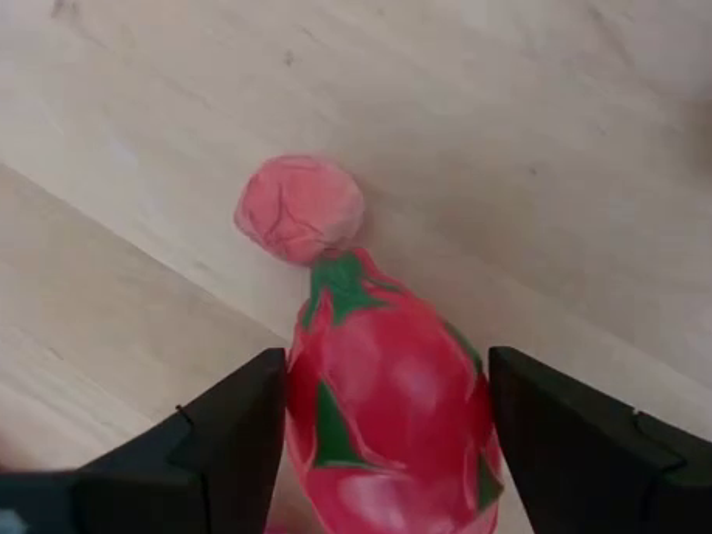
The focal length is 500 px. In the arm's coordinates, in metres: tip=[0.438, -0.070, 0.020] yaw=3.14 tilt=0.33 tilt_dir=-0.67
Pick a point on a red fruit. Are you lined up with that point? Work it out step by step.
Red fruit: at (393, 444)
Where the gripper would land: (387, 368)
Gap right in the picture: about 0.004 m
Gap up in the picture: about -0.007 m
Picture right, in the arm's axes = (cos(yaw), sin(yaw)) = (cos(3.14), sin(3.14)) = (-1.000, 0.002)
Picture up, in the arm's axes = (-sin(yaw), cos(yaw)) = (-0.002, -1.000)
Move = gap right * picture right + gap up * picture up = 0.004 * (-1.000, 0.002) + (-0.007) * (-0.002, -1.000) = (-0.004, 0.007) m
Target = tip + move = (0.438, -0.070) + (-0.004, 0.007) = (0.434, -0.063) m
Length of the move = sqrt((-0.004)^2 + 0.007^2) = 0.008 m
Lined up (within 0.02 m)? 0.008 < 0.02, so yes
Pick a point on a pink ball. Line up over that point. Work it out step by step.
Pink ball: at (300, 208)
Where the gripper would land: (387, 368)
Gap right in the picture: about -0.021 m
Gap up in the picture: about 0.035 m
Picture right, in the arm's axes = (cos(yaw), sin(yaw)) = (cos(3.14), sin(3.14)) = (-1.000, 0.002)
Picture up, in the arm's axes = (-sin(yaw), cos(yaw)) = (-0.002, -1.000)
Move = gap right * picture right + gap up * picture up = -0.021 * (-1.000, 0.002) + 0.035 * (-0.002, -1.000) = (0.021, -0.035) m
Target = tip + move = (0.438, -0.070) + (0.021, -0.035) = (0.459, -0.105) m
Length of the move = sqrt(0.021^2 + (-0.035)^2) = 0.041 m
Lined up before moving (within 0.02 m)? 0.041 >= 0.02, so no
